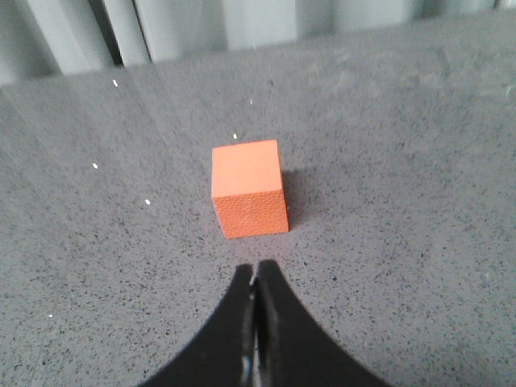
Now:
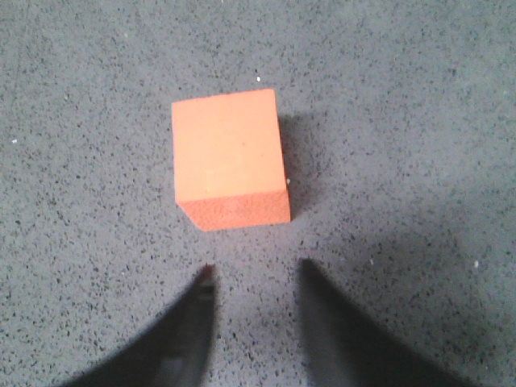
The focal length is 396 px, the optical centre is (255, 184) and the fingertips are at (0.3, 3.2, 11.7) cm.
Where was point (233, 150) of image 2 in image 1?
[249, 170]
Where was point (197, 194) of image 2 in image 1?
[225, 193]
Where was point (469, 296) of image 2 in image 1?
[417, 275]
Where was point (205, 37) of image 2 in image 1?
[235, 129]
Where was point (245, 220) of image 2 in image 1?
[256, 225]
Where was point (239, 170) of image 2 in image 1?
[252, 180]
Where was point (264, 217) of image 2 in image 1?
[270, 222]
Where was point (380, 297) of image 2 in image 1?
[352, 276]
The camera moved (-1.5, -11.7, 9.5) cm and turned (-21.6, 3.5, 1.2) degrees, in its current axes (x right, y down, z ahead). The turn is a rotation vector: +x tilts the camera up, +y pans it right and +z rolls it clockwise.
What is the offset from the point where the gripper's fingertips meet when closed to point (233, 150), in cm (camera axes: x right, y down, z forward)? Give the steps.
In image 1: (249, 170)
Lens distortion: small
Without the rotation = (249, 170) rotated by (21.6, -3.5, -1.2) degrees = (221, 11)
Shift in y = 11 - 150 = -139 px
Pixels from centre = 11 - 184 = -173 px
Depth = (focal length × move down - pixels from centre × move ahead) / shift = (396 × (-11.7) - (-173) × 9.5) / (-139) = (-4633.2 - (-1643.5)) / (-139) = -2989.7 / (-139) = 21.5 cm
Right of the camera = (x - centre x) × depth / focal length = (233 - 255) × 21.5 / 396 = -1.2 cm
Down from the camera = (y - centre y) × depth / focal length = (150 - 184) × 21.5 / 396 = -1.8 cm
Offset = (right, down, depth) - fingertips = (-1.2, -1.8, 21.5) - (0.3, 3.2, 11.7) = (-1.5, -5.0, 9.8) cm
Would the fingertips close on that exact spot? no
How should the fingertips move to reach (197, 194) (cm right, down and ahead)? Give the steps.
In image 1: (225, 193)
Lens distortion: small
Without the rotation = (225, 193) rotated by (21.6, -3.5, -1.2) degrees = (196, 38)
Shift in y = 38 - 194 = -156 px
Pixels from centre = 38 - 184 = -146 px
Depth = (focal length × move down - pixels from centre × move ahead) / shift = (396 × (-11.7) - (-146) × 9.5) / (-156) = (-4633.2 - (-1387)) / (-156) = -3246.2 / (-156) = 20.8 cm
Right of the camera = (x - centre x) × depth / focal length = (197 - 255) × 20.8 / 396 = -3.0 cm
Down from the camera = (y - centre y) × depth / focal length = (194 - 184) × 20.8 / 396 = 0.5 cm
Offset = (right, down, depth) - fingertips = (-3.0, 0.5, 20.8) - (0.3, 3.2, 11.7) = (-3.3, -2.7, 9.1) cm
Would the fingertips close on that exact spot? no
